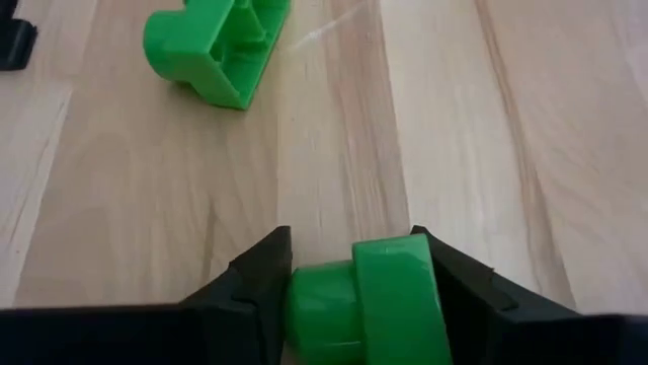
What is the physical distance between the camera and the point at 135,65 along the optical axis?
108mm

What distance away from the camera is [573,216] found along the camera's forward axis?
0.09 metres

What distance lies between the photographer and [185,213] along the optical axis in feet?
0.31

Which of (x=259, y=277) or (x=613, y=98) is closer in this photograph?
(x=259, y=277)

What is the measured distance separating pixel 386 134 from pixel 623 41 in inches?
3.12

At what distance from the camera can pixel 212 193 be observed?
95 mm

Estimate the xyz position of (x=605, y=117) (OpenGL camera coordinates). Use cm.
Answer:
(8.2, 1.9, -9.4)

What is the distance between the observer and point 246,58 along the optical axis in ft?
0.35

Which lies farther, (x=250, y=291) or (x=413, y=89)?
(x=413, y=89)

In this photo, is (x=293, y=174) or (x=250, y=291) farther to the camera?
(x=293, y=174)

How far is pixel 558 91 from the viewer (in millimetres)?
97

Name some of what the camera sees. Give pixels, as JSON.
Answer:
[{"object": "round stud", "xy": [315, 303]}, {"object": "small green block", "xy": [370, 298]}]

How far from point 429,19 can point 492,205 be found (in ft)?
0.21

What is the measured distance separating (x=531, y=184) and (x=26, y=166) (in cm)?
15.0

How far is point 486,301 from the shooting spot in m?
0.06

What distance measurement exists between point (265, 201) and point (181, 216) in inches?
0.97

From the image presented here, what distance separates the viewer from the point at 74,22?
0.379ft

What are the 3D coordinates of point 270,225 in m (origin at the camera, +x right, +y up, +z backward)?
(-0.015, -0.012, -0.092)
